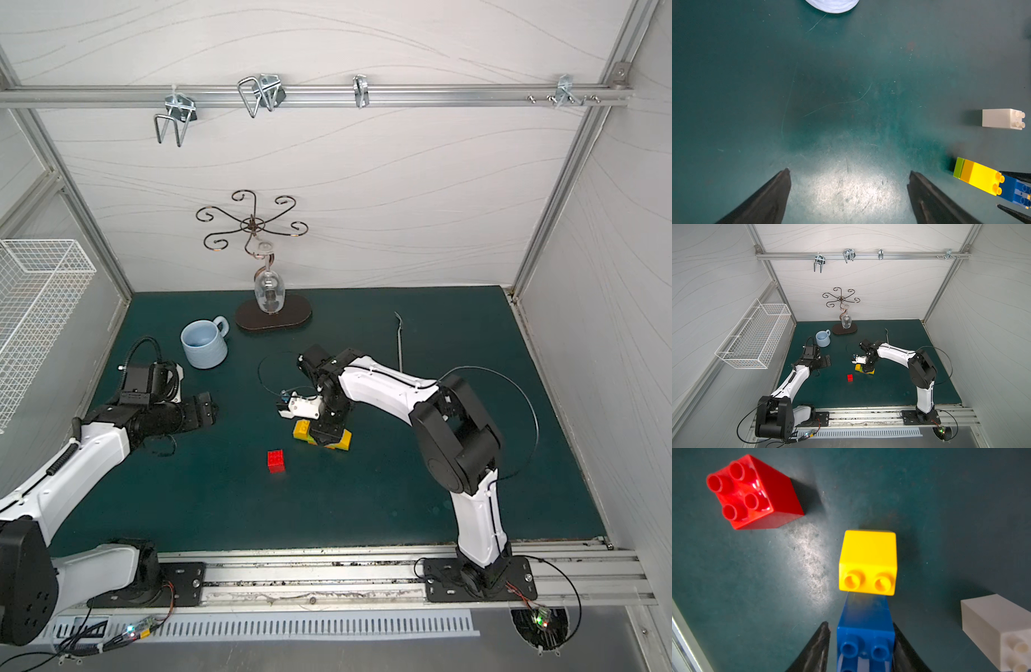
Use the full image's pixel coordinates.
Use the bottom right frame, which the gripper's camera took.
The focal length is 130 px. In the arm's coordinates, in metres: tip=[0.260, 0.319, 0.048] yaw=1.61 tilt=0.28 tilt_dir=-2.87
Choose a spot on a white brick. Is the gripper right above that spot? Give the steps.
White brick: pixel (998, 630)
Where the gripper would land: (860, 603)
Offset right in the picture ~ 0.098 m
Offset up in the picture ~ 0.005 m, ignoring height (the point only appears below the landing spot because of the viewpoint)
Picture right, in the arm's axes = (cos(yaw), sin(yaw)) = (cos(1.61), sin(1.61)) = (-0.039, 0.999)
Picture up, in the arm's axes = (-sin(yaw), cos(yaw)) = (-0.999, -0.039)
Move = offset right * picture right + offset up * picture up = 0.098 * (-0.039, 0.999) + 0.005 * (-0.999, -0.039) = (-0.009, 0.098) m
New position = tip + move = (0.260, 0.319) + (-0.009, 0.098) = (0.251, 0.417) m
Distance to move = sqrt((-0.009)**2 + 0.098**2) = 0.098 m
Lined up (within 0.02 m)? 0.098 >= 0.02, so no
